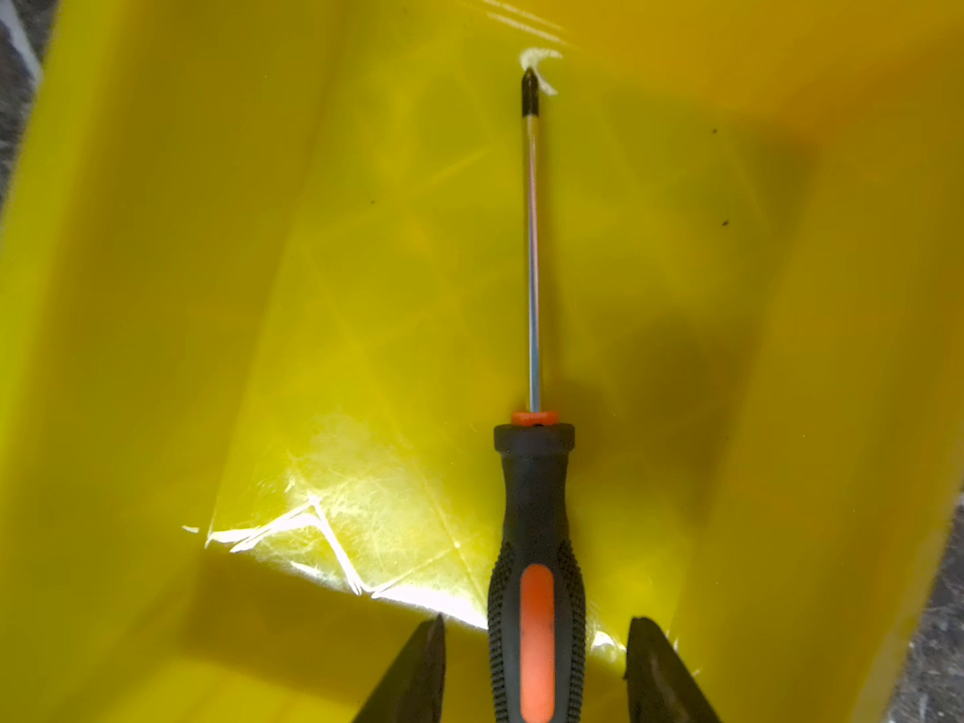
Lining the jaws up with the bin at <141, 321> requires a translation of 3.1 inches to the left and 2.2 inches up.
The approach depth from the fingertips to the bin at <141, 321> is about 1.0 inches.
